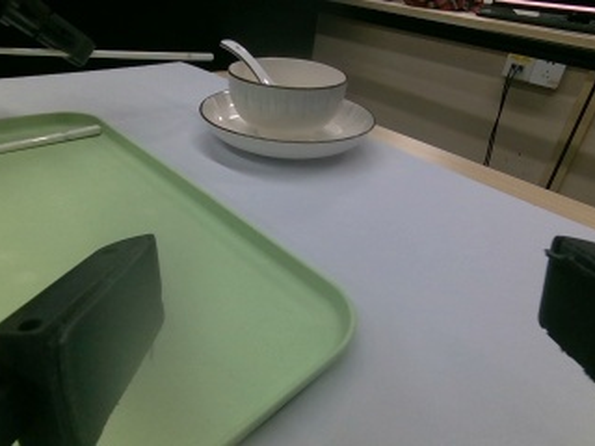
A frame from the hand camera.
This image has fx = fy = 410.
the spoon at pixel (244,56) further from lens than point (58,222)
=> Yes
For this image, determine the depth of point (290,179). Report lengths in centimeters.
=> Depth: 35.9 centimeters.
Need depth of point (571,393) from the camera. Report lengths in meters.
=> It's about 0.192 meters away.
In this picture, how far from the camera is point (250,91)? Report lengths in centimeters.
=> It's about 35.4 centimeters away.
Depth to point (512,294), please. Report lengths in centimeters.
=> Point (512,294) sits about 25.0 centimeters away.
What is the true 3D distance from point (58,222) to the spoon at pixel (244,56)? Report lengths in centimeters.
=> Around 24.2 centimeters.
